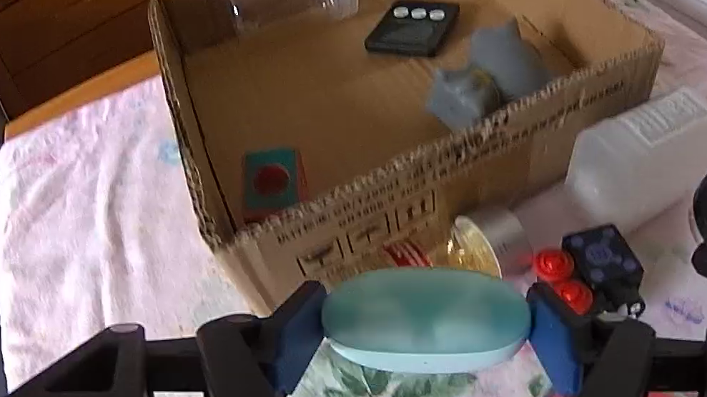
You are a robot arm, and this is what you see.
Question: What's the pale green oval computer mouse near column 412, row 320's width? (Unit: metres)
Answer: The pale green oval computer mouse near column 412, row 320: about 0.027 metres.

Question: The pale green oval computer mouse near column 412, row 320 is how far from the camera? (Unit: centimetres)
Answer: Approximately 12.8 centimetres.

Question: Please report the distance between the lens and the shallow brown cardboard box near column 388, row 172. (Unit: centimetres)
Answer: It's roughly 21.2 centimetres from the lens.

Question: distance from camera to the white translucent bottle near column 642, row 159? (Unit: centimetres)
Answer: It's about 23.6 centimetres away.

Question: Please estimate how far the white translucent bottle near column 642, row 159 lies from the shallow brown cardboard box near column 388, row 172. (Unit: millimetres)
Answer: Roughly 119 millimetres.

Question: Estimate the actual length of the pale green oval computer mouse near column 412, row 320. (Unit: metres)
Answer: Roughly 0.053 metres at its longest.

